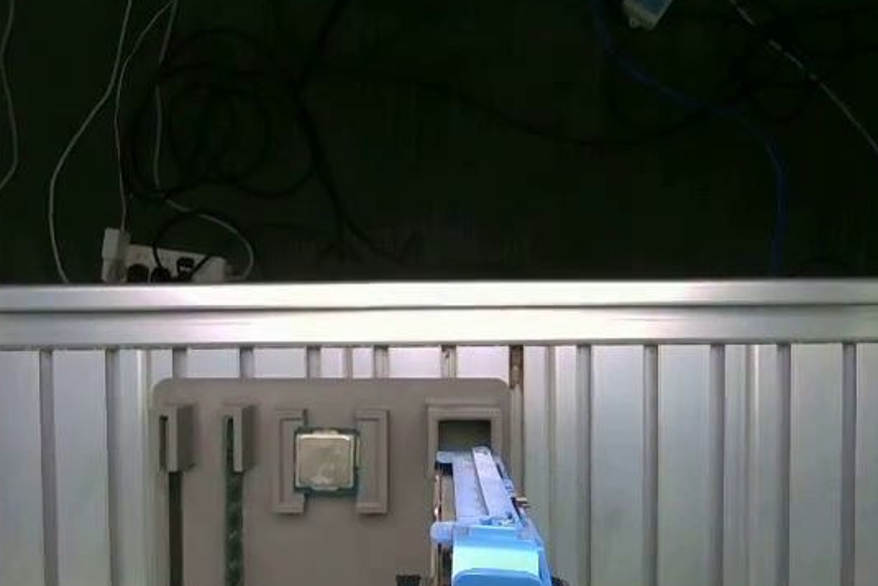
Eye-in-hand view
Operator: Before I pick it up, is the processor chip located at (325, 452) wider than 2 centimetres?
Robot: Yes.
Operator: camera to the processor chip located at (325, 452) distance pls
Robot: Around 363 millimetres.
